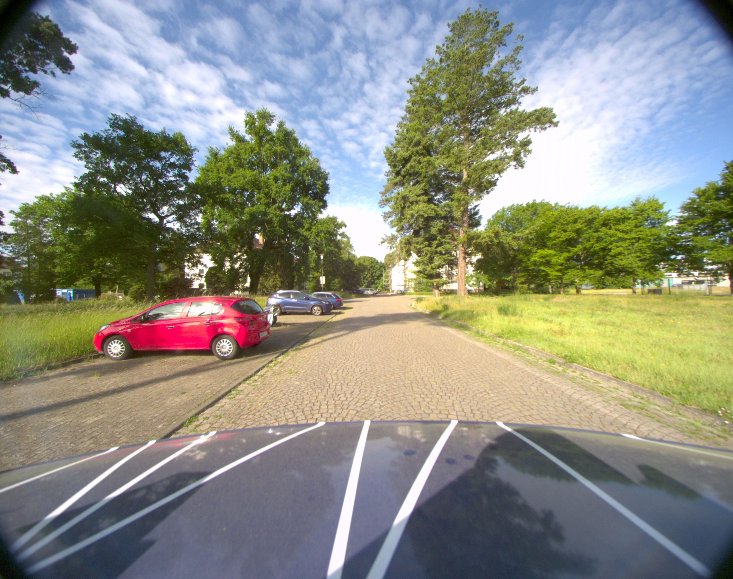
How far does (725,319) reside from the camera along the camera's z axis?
9611 mm

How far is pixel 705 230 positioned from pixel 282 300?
114 ft

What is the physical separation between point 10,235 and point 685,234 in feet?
242

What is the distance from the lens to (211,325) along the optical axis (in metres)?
6.05

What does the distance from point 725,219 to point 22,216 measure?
70842mm

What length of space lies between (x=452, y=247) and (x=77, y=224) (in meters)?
33.1

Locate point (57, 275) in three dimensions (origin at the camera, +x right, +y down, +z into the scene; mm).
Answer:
(-42232, -2344, 35041)

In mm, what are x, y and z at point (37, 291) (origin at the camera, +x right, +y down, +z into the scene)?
(-41544, -89, 32387)

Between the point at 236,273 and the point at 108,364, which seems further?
the point at 236,273

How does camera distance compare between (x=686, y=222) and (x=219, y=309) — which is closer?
(x=219, y=309)

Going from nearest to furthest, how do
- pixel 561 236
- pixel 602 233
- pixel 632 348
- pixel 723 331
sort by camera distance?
pixel 632 348 < pixel 723 331 < pixel 602 233 < pixel 561 236

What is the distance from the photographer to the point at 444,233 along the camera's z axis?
104 feet

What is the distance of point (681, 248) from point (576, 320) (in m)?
20.8

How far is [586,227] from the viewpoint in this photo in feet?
97.0

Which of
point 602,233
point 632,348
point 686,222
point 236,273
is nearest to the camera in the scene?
point 632,348

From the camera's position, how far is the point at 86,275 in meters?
35.4

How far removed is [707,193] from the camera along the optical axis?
782 inches

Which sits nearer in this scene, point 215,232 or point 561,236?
point 215,232

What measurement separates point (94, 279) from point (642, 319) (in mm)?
59294

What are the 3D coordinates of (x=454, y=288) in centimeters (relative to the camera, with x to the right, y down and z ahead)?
(2093, -89, 6267)

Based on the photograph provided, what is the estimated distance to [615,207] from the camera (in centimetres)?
2966

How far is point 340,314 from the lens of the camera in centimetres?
1791

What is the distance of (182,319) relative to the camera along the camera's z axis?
6043mm
